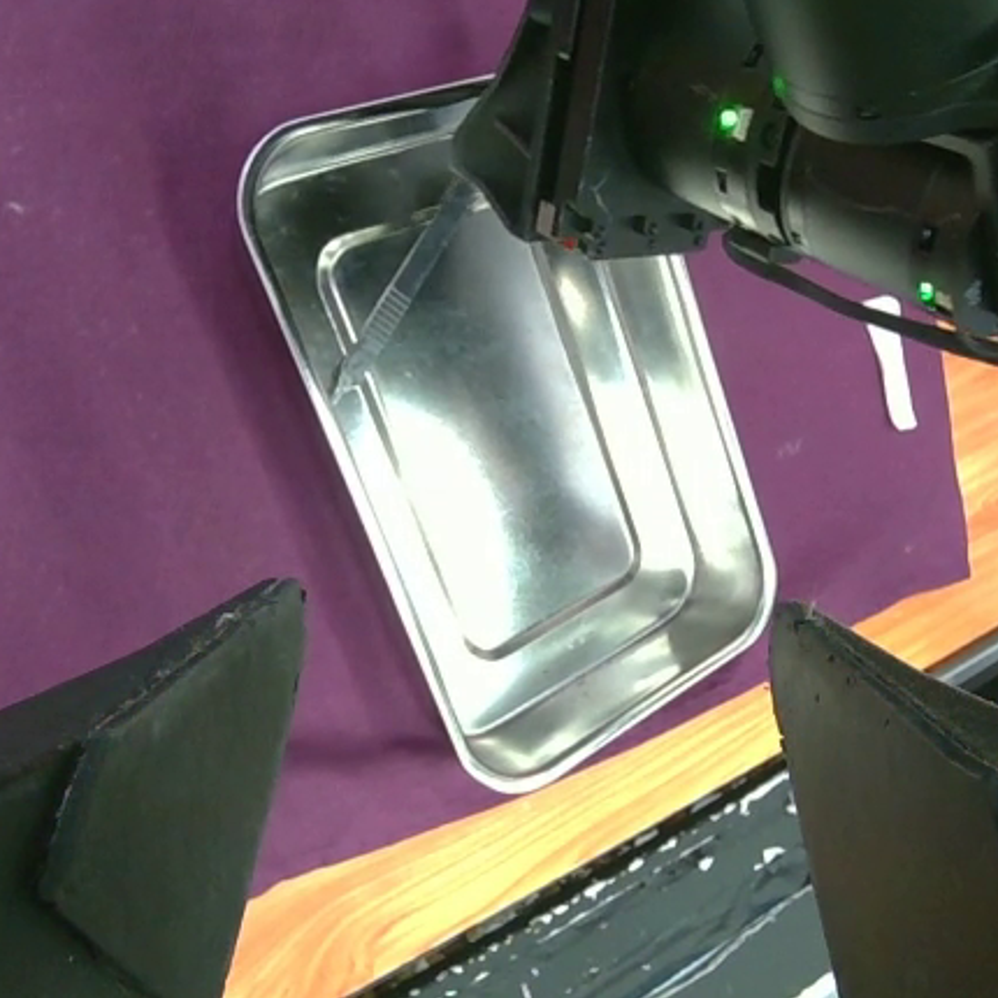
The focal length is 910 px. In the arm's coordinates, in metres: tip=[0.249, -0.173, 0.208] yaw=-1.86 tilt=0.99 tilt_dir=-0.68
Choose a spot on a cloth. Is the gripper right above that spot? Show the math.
Cloth: at (54, 446)
Where the gripper would land: (262, 549)
Error right in the picture ~ -0.066 m
Error up in the picture ~ 0.033 m
Picture right, in the arm's axes = (cos(yaw), sin(yaw)) = (cos(-1.86), sin(-1.86)) = (-0.285, -0.958)
Picture up, in the arm's axes = (-sin(yaw), cos(yaw)) = (0.958, -0.285)
Move = error right * picture right + error up * picture up = -0.066 * (-0.285, -0.958) + 0.033 * (0.958, -0.285) = (0.050, 0.054) m
Target = tip + move = (0.249, -0.173) + (0.050, 0.054) = (0.299, -0.119) m
Distance to move = sqrt(0.050**2 + 0.054**2) = 0.074 m
Lined up (within 0.02 m)? 0.074 >= 0.02, so no
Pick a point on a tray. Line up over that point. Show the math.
Tray: at (534, 446)
Where the gripper would land: (262, 549)
Error right in the picture ~ 0.110 m
Error up in the picture ~ 0.042 m
Picture right, in the arm's axes = (cos(yaw), sin(yaw)) = (cos(-1.86), sin(-1.86)) = (-0.285, -0.958)
Picture up, in the arm's axes = (-sin(yaw), cos(yaw)) = (0.958, -0.285)
Move = error right * picture right + error up * picture up = 0.110 * (-0.285, -0.958) + 0.042 * (0.958, -0.285) = (0.009, -0.117) m
Target = tip + move = (0.249, -0.173) + (0.009, -0.117) = (0.258, -0.290) m
Distance to move = sqrt(0.009**2 + (-0.117)**2) = 0.117 m
Lined up already (within 0.02 m)? 0.117 >= 0.02, so no
